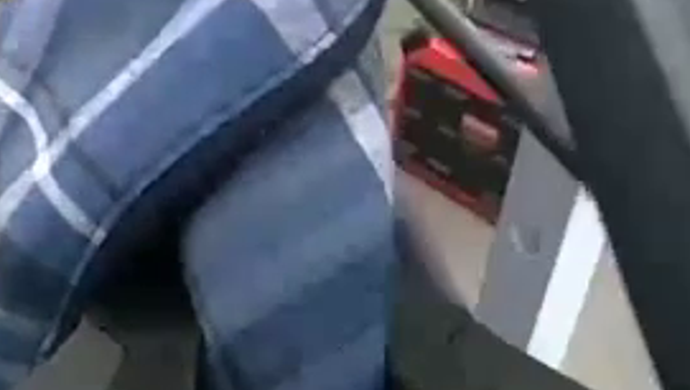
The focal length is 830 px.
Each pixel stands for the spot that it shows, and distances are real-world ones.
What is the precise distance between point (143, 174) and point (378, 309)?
24 mm

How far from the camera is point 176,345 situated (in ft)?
0.223

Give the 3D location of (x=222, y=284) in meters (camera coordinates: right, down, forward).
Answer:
(-0.011, 0.008, 0.072)

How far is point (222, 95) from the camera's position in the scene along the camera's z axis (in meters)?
0.067

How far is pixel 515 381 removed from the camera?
0.225ft

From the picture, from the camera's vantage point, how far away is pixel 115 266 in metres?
0.075

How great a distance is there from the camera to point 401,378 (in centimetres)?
7.0

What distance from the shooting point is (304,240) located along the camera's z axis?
0.239 feet

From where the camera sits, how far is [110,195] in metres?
0.069

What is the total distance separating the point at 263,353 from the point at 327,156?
0.018 m

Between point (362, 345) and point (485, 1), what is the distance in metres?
2.594

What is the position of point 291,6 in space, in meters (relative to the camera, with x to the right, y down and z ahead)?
(-0.005, -0.016, 0.068)

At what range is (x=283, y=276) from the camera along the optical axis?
0.072 meters
